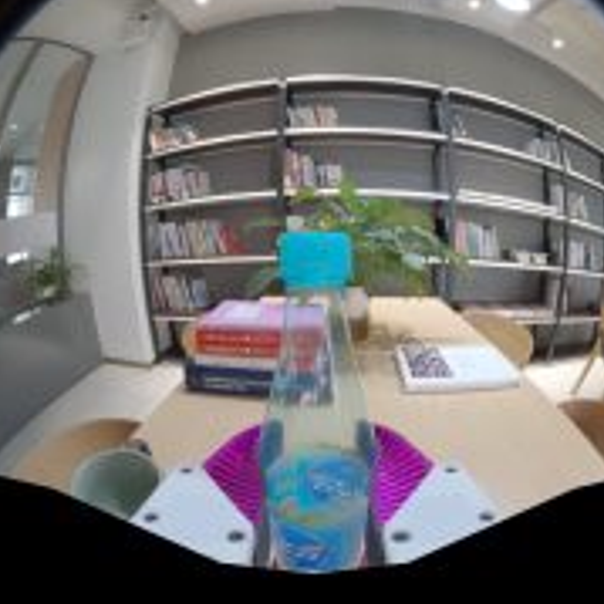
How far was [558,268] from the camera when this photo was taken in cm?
156.0

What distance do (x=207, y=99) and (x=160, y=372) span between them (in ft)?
6.924

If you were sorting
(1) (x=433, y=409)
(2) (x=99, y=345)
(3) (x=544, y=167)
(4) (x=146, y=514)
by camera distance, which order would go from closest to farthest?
(4) (x=146, y=514), (1) (x=433, y=409), (3) (x=544, y=167), (2) (x=99, y=345)

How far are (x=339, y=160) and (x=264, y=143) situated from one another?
0.547 m

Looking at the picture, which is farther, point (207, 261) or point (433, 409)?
point (207, 261)

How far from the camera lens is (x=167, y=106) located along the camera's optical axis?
1674 millimetres

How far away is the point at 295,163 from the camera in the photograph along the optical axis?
1.755 m

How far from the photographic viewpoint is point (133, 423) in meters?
0.417

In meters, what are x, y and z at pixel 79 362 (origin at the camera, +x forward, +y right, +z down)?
(1.795, -1.780, 0.470)

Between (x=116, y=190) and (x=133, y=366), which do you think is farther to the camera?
(x=133, y=366)

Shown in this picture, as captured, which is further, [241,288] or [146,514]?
[241,288]

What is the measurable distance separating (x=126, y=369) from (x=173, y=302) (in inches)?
27.84

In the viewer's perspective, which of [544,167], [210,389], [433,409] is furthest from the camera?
[544,167]

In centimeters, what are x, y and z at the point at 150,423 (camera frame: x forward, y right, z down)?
(38.0, -23.5, 18.4)

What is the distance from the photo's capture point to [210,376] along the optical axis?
0.465 metres

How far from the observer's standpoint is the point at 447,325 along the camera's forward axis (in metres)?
0.773

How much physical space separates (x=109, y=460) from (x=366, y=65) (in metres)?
2.548

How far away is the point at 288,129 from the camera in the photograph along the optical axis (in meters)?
1.648

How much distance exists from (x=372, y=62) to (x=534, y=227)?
1864 mm

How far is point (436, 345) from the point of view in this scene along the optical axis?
0.641 m

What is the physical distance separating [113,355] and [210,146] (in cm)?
186.3

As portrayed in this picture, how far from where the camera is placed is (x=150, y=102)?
1692 millimetres

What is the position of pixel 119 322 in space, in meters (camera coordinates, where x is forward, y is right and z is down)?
(2.027, -1.458, 0.155)
